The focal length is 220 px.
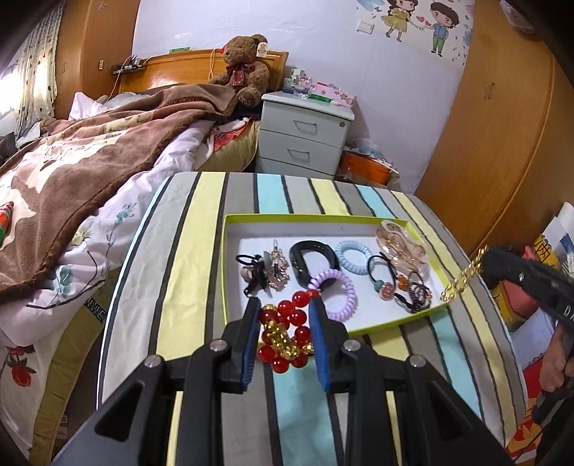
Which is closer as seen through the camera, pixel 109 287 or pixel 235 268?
pixel 235 268

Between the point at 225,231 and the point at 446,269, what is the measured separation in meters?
0.361

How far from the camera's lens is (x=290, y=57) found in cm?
97.3

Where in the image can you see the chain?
[463, 276]

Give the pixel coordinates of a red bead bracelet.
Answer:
(287, 332)

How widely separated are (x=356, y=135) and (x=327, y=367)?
1.439 meters

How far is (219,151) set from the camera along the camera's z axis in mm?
746

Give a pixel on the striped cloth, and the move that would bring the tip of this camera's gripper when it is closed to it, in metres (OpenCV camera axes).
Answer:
(201, 287), offset (-0.085, 0.007, 0.084)

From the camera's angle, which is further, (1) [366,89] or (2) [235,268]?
(1) [366,89]

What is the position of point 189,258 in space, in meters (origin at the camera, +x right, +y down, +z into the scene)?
(-0.109, 0.013, 0.236)

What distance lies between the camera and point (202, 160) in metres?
0.663

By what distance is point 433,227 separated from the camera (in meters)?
0.399

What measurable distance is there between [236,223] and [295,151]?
80.7cm

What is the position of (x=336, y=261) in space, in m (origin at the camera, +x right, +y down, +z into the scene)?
(0.060, 0.017, 0.249)

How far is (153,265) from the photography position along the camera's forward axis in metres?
0.218

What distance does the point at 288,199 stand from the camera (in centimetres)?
35.6

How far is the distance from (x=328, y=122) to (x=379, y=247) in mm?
739

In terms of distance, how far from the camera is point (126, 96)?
100.2cm

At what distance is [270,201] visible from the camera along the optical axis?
34.3cm

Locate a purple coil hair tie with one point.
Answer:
[337, 290]

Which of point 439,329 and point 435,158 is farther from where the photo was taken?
point 435,158

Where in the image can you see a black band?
(312,256)

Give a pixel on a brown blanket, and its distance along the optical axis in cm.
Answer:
(108, 143), 58.1 cm
